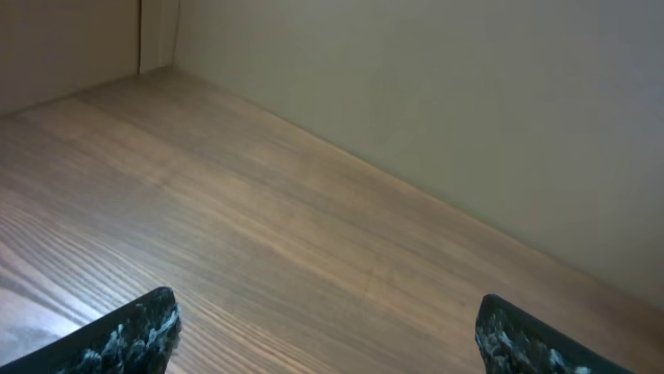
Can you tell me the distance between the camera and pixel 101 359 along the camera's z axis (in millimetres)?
65

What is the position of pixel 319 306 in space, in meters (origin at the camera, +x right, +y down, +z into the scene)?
(-0.018, 0.169, 0.476)

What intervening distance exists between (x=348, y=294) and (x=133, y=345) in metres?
0.460

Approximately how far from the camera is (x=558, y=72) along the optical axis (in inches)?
24.75

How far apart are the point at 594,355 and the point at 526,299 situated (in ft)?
2.324

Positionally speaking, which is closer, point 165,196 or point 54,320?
point 54,320

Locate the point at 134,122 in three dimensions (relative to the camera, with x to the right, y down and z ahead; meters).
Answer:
(-0.366, -0.120, 0.624)

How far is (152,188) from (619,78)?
829 millimetres

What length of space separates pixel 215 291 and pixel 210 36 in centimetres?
61.6

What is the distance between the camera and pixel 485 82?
675 millimetres

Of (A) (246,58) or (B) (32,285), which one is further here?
(A) (246,58)

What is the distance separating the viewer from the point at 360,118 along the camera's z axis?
0.789m

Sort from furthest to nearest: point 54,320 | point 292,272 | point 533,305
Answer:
point 533,305 > point 292,272 > point 54,320

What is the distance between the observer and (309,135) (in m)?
0.823

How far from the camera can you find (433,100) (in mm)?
722

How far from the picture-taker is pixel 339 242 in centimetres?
58.7

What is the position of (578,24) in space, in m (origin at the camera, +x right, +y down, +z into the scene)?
(0.428, -0.283, 0.583)

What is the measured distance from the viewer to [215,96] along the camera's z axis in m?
0.801

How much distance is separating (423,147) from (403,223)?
0.648 feet

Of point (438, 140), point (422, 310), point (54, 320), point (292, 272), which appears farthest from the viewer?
point (438, 140)

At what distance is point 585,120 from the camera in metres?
0.657

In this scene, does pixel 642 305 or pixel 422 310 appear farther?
pixel 642 305

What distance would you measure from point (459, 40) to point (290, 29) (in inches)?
13.77
